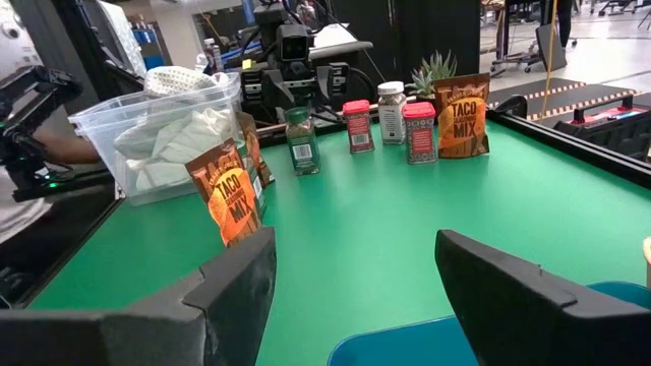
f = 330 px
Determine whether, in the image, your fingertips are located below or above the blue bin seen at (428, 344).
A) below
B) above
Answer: B)
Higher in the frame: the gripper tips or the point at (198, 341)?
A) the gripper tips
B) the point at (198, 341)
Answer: A)
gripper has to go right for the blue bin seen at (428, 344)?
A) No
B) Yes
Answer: B)
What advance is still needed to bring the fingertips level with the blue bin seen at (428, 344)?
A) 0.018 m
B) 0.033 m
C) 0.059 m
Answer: C)
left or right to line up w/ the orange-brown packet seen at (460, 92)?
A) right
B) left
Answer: A)
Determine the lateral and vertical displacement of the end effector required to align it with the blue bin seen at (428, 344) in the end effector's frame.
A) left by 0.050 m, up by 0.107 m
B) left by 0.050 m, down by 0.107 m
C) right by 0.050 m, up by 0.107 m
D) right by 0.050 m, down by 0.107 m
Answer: D)
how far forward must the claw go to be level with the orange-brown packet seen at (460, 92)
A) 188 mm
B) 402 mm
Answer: B)
